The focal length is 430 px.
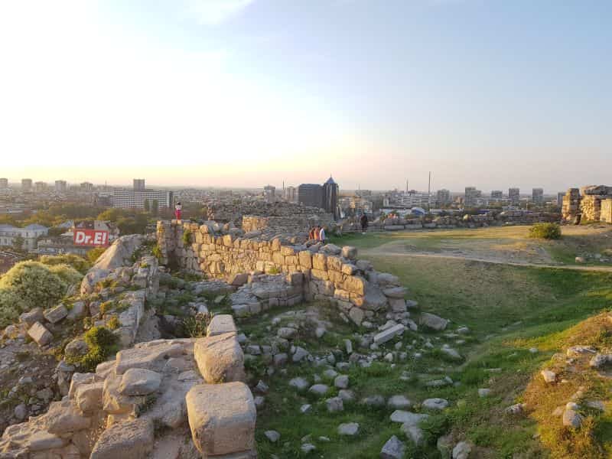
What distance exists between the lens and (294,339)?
293 inches

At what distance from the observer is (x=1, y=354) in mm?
7141

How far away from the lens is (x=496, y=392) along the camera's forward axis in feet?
16.8

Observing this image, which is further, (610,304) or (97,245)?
(97,245)

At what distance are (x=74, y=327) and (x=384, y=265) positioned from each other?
7890 mm

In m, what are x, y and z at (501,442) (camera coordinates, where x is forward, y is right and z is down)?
(4.04, 1.85, 2.01)

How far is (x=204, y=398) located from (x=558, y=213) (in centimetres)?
2834

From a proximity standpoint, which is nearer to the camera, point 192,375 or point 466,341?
point 192,375

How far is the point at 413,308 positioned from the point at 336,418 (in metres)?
4.33

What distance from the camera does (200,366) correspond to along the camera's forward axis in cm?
499

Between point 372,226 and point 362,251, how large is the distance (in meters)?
9.03

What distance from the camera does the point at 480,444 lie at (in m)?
4.16

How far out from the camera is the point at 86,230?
2250 centimetres

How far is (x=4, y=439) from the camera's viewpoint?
478 cm

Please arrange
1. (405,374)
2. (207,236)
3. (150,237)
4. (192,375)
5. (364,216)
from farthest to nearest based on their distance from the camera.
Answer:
(364,216) → (150,237) → (207,236) → (405,374) → (192,375)

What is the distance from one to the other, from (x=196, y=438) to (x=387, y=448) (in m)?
2.05

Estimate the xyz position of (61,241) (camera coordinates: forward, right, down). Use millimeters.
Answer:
(42594, -24358, 1182)

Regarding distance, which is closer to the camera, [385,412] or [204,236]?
[385,412]

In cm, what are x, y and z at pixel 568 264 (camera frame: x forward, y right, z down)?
(1224, 753, 100)

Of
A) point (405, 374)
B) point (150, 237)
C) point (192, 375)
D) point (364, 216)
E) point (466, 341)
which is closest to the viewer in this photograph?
point (192, 375)

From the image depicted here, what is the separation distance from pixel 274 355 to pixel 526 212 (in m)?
24.8

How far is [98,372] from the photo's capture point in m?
5.31

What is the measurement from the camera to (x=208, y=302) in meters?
9.47
